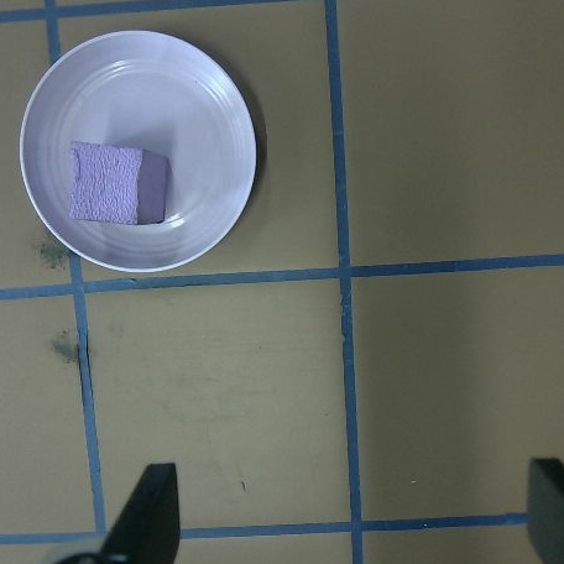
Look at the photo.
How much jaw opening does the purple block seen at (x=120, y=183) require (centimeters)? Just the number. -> 7.8
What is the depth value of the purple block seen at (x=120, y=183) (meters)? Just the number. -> 0.442
